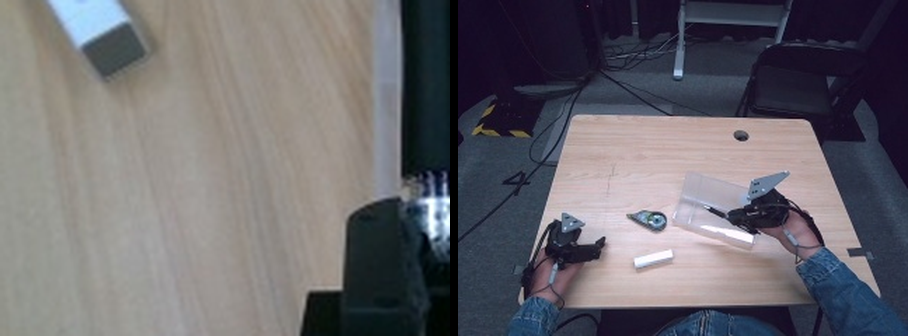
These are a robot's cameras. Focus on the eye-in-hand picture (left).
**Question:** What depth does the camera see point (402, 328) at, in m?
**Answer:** 0.070 metres

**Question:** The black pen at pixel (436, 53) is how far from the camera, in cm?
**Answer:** 10.4 centimetres

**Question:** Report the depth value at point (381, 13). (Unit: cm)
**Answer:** 22.5 centimetres

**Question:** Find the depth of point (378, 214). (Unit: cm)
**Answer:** 9.7 centimetres

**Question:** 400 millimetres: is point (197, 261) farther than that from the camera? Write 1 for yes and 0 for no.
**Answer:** 0

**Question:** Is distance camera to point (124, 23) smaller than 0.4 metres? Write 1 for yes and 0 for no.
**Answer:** 1

